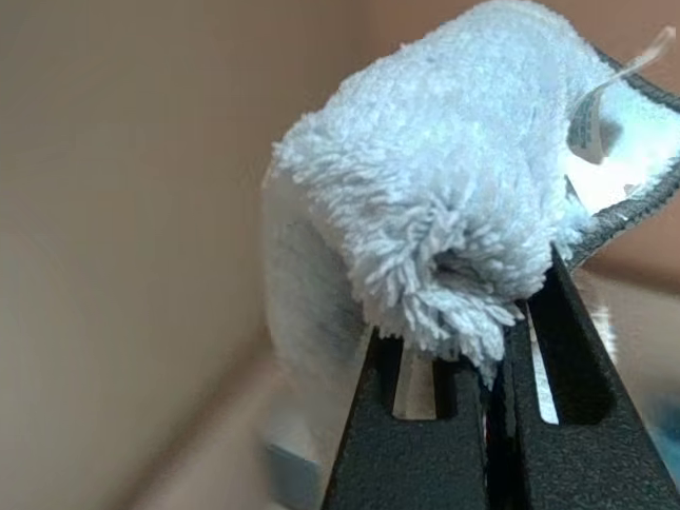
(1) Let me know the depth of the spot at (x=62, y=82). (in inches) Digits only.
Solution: 12.4
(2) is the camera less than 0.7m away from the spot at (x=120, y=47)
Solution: yes
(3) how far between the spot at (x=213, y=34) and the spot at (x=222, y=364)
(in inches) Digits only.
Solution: 8.7
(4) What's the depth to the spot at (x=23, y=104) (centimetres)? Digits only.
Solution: 30.3
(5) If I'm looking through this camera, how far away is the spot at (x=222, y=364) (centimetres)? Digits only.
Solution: 48.4
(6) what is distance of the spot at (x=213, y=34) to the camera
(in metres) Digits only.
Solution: 0.385
